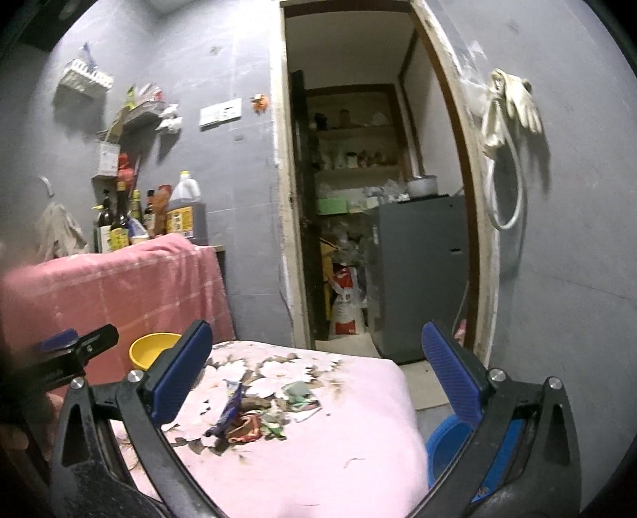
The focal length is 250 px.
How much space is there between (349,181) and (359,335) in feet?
4.160

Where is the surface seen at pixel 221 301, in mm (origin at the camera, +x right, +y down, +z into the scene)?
(-285, 148, 709)

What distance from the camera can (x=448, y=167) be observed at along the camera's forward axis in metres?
1.260

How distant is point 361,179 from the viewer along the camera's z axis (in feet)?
6.705

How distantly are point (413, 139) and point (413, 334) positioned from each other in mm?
1533

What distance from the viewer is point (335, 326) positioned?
5.600 ft

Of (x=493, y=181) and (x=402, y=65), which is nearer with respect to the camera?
(x=493, y=181)

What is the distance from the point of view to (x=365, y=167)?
197.5 centimetres

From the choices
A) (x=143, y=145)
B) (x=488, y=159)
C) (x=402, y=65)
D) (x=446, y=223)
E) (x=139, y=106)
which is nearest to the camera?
(x=488, y=159)

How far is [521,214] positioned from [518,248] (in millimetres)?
122

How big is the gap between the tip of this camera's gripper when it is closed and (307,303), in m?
0.762

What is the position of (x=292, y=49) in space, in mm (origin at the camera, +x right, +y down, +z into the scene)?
(-153, -1513, 1342)

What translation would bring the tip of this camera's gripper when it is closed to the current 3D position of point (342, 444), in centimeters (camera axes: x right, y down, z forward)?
(3.2, 18.4, 8.9)

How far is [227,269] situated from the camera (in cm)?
81.5

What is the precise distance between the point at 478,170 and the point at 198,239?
0.974 meters

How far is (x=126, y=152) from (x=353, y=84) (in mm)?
1963

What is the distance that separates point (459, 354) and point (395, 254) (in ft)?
3.547

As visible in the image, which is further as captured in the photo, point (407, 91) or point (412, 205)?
point (407, 91)

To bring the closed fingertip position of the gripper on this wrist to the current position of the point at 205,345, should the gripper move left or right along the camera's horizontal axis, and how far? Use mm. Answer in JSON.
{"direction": "left", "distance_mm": 47}

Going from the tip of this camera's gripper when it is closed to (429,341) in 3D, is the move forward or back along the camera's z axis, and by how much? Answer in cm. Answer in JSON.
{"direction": "back", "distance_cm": 2.8}

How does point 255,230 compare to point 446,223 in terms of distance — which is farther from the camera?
point 446,223

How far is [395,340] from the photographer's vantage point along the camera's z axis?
1.161m

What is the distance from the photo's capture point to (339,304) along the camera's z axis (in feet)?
5.560

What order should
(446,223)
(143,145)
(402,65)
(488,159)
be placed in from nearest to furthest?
(488,159) → (143,145) → (446,223) → (402,65)

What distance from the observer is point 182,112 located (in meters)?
0.787

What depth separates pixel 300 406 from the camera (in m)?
0.297

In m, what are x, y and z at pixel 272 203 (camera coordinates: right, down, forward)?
(-0.135, -0.164, 0.787)
